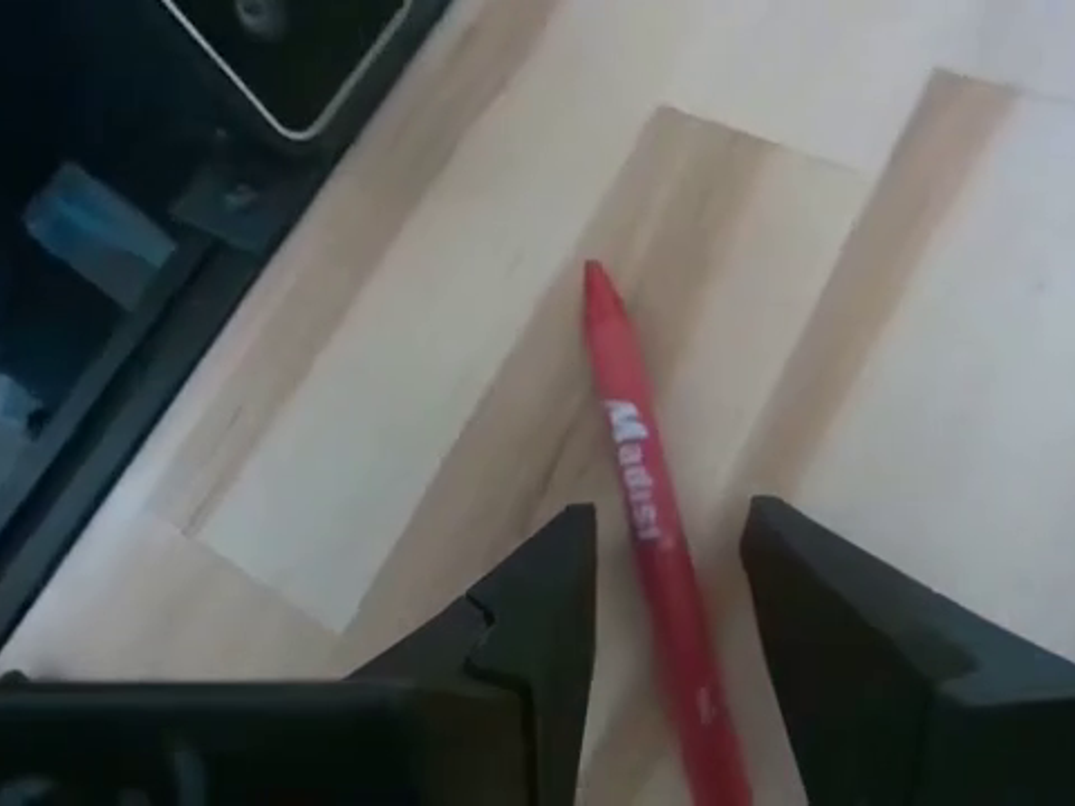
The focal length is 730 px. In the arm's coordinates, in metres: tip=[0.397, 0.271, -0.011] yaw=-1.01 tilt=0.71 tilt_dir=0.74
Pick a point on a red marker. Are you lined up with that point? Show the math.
Red marker: pixel (646, 498)
Spot straight below the gripper: (675, 532)
Offset right in the picture: about -0.004 m
Offset up in the picture: about 0.005 m
Picture right, in the arm's axes = (cos(yaw), sin(yaw)) = (cos(-1.01), sin(-1.01)) = (0.532, -0.847)
Picture up, in the arm's axes = (-sin(yaw), cos(yaw)) = (0.847, 0.532)
Move = offset right * picture right + offset up * picture up = -0.004 * (0.532, -0.847) + 0.005 * (0.847, 0.532) = (0.002, 0.006) m
Target = tip + move = (0.397, 0.271) + (0.002, 0.006) = (0.399, 0.277) m
Distance to move = sqrt(0.002^2 + 0.006^2) = 0.006 m
Lined up (within 0.02 m)? 0.006 < 0.02, so yes
